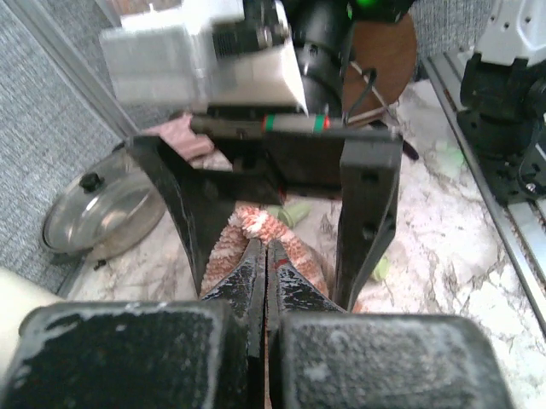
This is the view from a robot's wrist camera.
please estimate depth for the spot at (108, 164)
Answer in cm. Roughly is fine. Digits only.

74

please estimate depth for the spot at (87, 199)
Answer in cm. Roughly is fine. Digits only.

72

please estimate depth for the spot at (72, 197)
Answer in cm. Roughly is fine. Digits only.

70

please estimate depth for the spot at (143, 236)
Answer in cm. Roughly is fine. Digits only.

62

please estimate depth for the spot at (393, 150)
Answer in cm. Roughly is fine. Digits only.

13

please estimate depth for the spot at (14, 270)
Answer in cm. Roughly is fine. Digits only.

61

